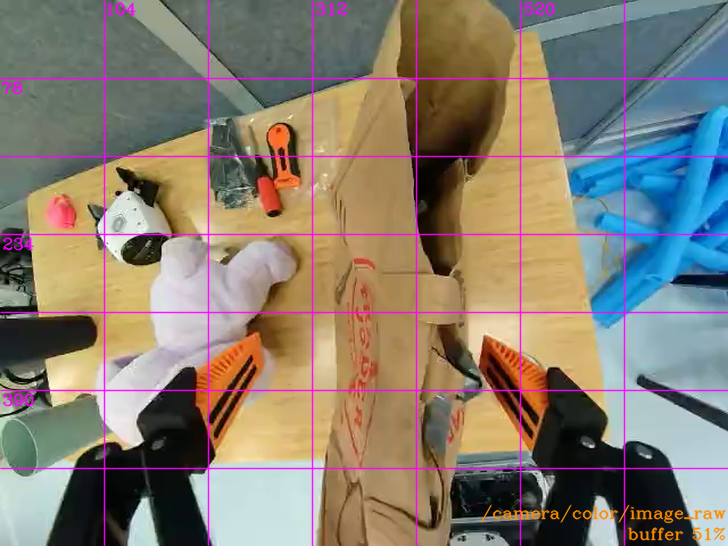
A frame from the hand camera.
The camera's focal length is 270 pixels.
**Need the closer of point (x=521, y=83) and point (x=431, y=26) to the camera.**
point (x=431, y=26)

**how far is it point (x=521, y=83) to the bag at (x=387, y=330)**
0.457 m

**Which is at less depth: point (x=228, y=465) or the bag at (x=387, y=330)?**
the bag at (x=387, y=330)

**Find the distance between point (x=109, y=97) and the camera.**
0.421 m

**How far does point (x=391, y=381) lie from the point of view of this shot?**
0.129 m

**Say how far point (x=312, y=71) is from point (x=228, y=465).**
1.598 m

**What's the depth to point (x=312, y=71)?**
0.440 m

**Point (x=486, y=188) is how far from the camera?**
0.401 m

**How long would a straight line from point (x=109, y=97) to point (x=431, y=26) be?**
0.570 m

